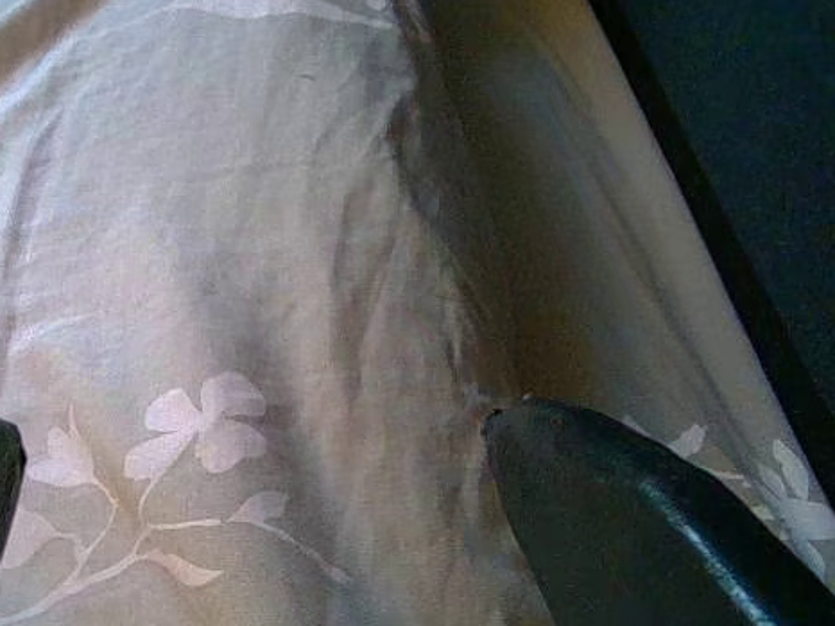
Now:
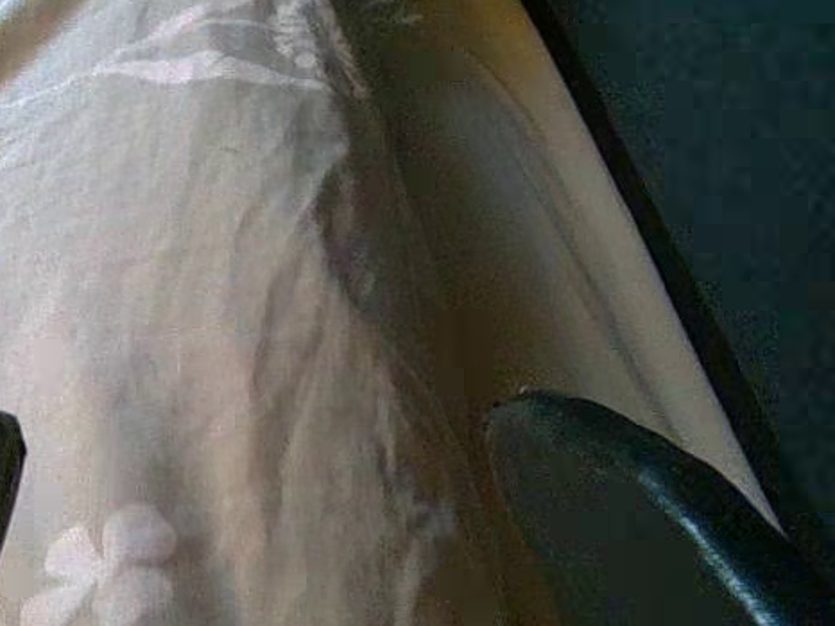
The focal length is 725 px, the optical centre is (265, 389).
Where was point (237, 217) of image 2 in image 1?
[314, 137]
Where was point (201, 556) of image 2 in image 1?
[287, 423]
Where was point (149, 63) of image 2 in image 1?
[227, 0]
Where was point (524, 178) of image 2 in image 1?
[568, 139]
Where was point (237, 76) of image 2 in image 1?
[312, 12]
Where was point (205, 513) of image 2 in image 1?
[290, 388]
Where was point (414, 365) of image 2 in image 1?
[476, 279]
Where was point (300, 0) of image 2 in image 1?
out of view
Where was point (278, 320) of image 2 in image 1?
[355, 226]
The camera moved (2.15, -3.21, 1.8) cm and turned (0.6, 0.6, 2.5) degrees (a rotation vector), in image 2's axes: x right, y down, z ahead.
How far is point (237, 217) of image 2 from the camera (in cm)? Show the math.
In image 1: (314, 137)
Lens distortion: small
Corrected for the turn = (314, 137) rotated by (-0.6, -0.6, -2.5) degrees = (295, 144)
Shift in y = 144 - 217 = -73 px
Pixels from centre = 144 - 389 = -245 px
Depth = (focal length · move down - pixels from centre · move ahead) / shift = (725 · (-3.21) - (-245) · 1.8) / (-73) = (-2327.25 - (-441)) / (-73) = -1886.25 / (-73) = 25.8 cm
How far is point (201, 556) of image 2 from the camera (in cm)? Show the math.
In image 1: (287, 423)
Lens distortion: small
Corrected for the turn = (287, 423) rotated by (-0.6, -0.6, -2.5) degrees = (281, 430)
Shift in y = 430 - 556 = -126 px
Pixels from centre = 430 - 389 = 41 px
Depth = (focal length · move down - pixels from centre · move ahead) / shift = (725 · (-3.21) - 41 · 1.8) / (-126) = (-2327.25 - 73.8) / (-126) = -2401.05 / (-126) = 19.1 cm
